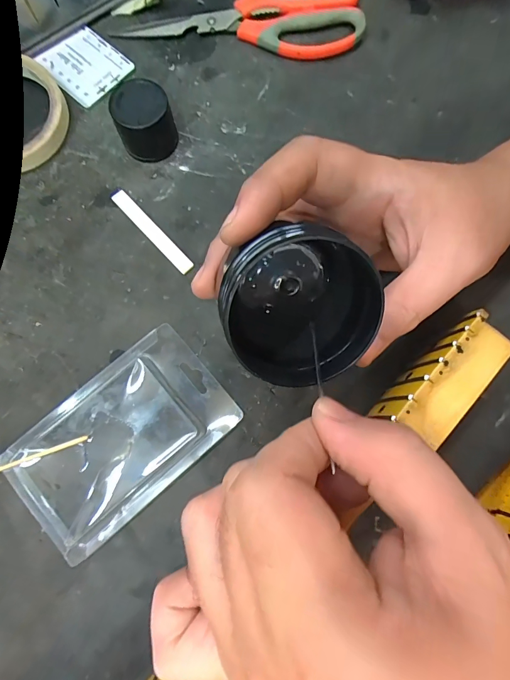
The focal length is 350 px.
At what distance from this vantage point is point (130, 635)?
8.26 inches

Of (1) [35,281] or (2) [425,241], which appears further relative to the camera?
(1) [35,281]

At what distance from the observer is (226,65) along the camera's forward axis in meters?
0.29

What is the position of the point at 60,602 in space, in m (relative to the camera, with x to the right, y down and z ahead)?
(-0.116, 0.157, 0.211)

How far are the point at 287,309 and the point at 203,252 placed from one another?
103mm

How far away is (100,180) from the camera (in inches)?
10.45

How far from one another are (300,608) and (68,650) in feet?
0.68

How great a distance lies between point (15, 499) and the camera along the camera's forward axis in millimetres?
222

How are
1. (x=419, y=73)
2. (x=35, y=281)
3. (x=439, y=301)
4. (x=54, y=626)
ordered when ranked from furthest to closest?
1. (x=419, y=73)
2. (x=35, y=281)
3. (x=54, y=626)
4. (x=439, y=301)

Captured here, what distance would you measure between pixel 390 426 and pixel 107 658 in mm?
224

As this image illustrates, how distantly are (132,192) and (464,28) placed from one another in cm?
30.7

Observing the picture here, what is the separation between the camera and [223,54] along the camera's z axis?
0.946 ft

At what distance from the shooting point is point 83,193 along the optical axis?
0.26 meters

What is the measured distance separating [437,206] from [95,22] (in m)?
0.32

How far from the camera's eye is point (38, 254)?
0.26 metres

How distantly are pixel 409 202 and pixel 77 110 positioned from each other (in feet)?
0.89

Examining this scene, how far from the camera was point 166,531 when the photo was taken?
0.720ft

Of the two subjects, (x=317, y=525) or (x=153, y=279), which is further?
(x=153, y=279)

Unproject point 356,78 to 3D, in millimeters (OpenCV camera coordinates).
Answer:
(82, -211, 284)

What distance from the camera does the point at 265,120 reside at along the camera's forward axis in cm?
27.8

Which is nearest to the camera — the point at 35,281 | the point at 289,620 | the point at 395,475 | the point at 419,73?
the point at 289,620

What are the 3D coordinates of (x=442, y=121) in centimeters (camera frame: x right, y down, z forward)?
(15.0, -17.5, 28.1)

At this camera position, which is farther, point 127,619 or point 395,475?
point 127,619
